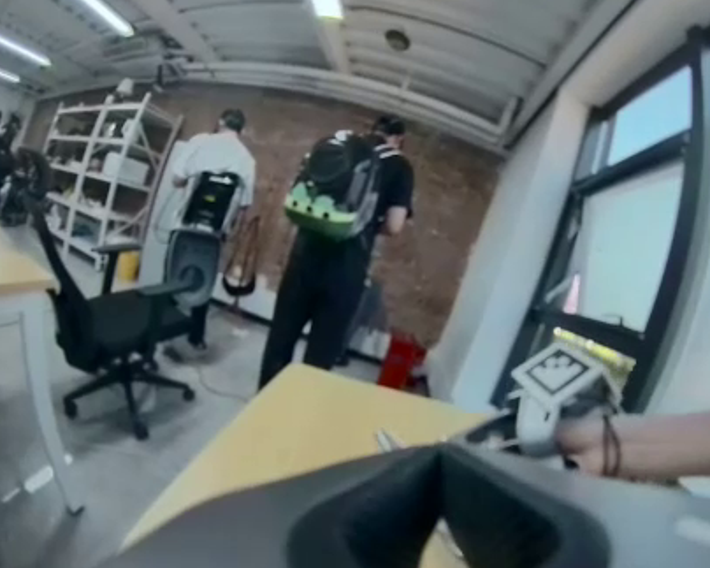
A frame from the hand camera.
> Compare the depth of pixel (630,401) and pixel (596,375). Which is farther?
Pixel (630,401).
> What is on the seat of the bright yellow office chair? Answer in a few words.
The office chair is black, not yellow.
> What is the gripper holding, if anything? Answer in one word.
Nothing
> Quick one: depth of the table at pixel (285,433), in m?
0.38 m.
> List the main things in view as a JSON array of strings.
["people", "backpacks", "office chair", "tables", "shelving unit", "window", "brick wall", "ceiling lights", "square black-and-white marker", "hand"]
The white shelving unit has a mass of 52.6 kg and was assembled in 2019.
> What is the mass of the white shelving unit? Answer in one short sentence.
The white shelving unit has a mass of 52.6 kg.
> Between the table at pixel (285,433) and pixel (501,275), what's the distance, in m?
1.48 m.
